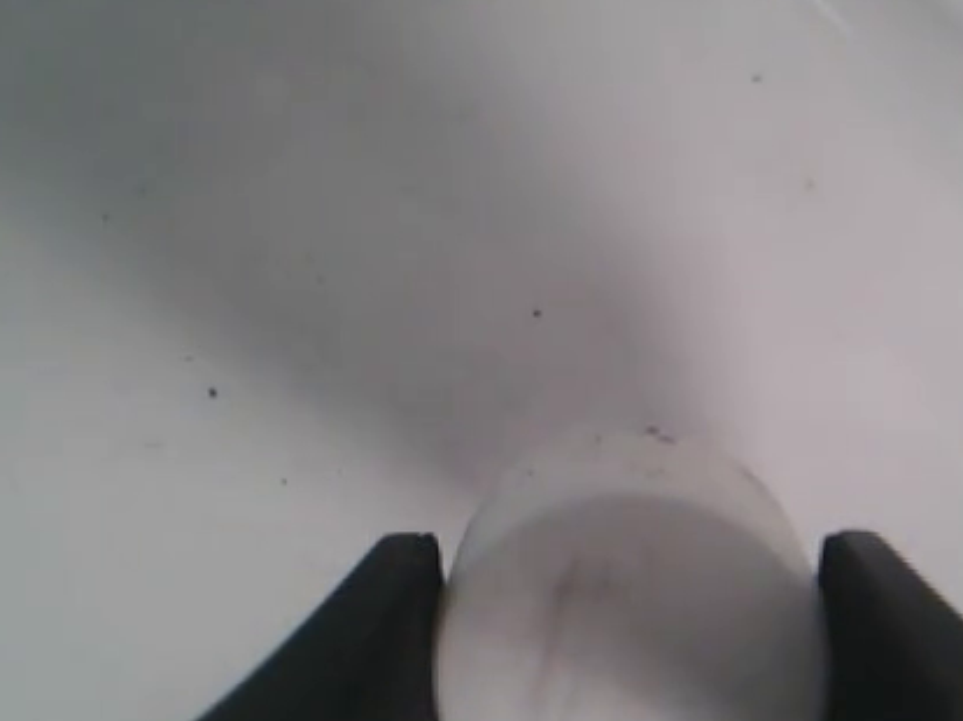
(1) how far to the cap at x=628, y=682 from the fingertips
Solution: 2.4 cm.
